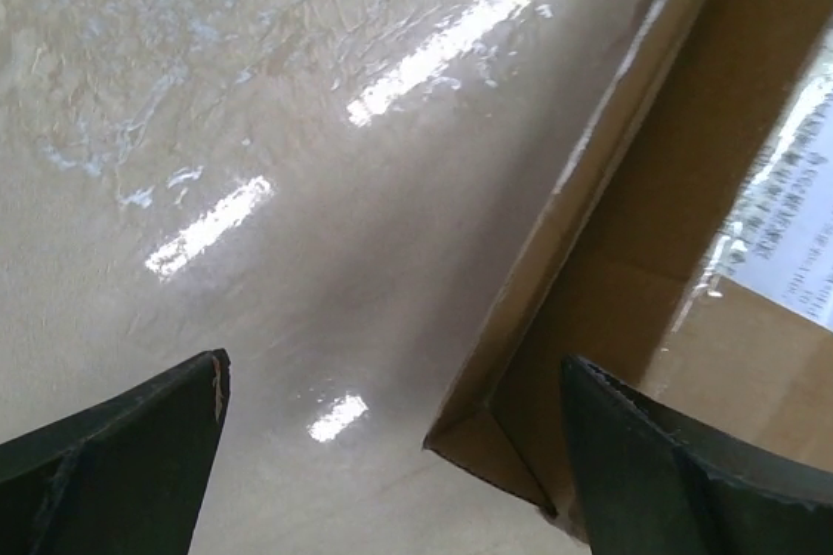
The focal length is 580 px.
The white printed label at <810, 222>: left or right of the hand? Right, judging by the image.
